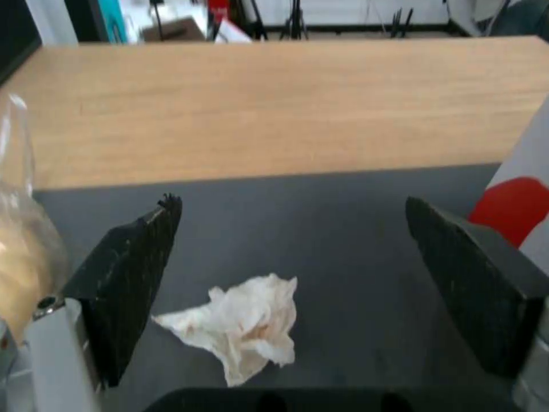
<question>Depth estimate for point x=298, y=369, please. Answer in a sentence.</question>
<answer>Point x=298, y=369 lies at roughly 0.162 m from the camera.</answer>
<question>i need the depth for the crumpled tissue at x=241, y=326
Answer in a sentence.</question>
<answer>Relative to the camera, the crumpled tissue at x=241, y=326 sits at a depth of 0.152 m.</answer>
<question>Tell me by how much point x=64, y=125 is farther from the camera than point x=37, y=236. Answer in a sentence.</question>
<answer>The depth offset of point x=64, y=125 relative to point x=37, y=236 is 0.119 m.</answer>
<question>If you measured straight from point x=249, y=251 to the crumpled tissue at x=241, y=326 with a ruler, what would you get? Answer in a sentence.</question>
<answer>A string stretched from point x=249, y=251 to the crumpled tissue at x=241, y=326 would measure 0.061 m.</answer>
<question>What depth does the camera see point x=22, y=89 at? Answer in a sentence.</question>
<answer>Seen from the camera, point x=22, y=89 lies at a depth of 0.333 m.</answer>
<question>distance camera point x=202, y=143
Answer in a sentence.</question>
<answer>Looking through the camera, point x=202, y=143 is about 0.283 m away.</answer>
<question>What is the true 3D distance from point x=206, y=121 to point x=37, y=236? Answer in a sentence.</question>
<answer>In the real scene, point x=206, y=121 and point x=37, y=236 are separated by 0.173 m, point to point.</answer>
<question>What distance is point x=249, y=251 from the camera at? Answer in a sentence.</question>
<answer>The range from the camera to point x=249, y=251 is 0.208 m.</answer>
